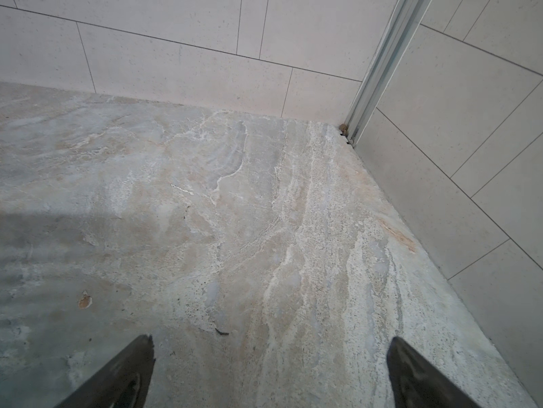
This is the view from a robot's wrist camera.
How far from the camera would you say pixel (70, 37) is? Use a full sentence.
Pixel (70, 37) has a depth from the camera of 12.0 inches.
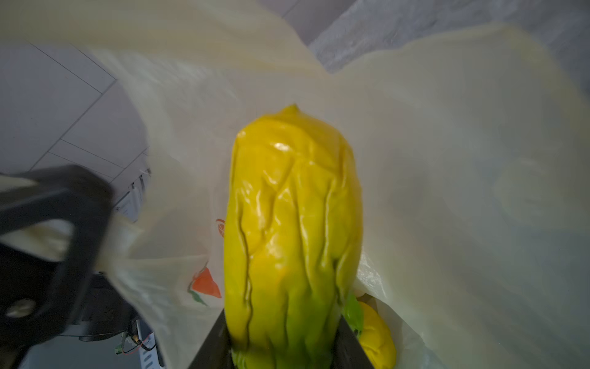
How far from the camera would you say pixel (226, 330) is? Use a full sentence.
Pixel (226, 330) has a depth from the camera of 2.8 inches.
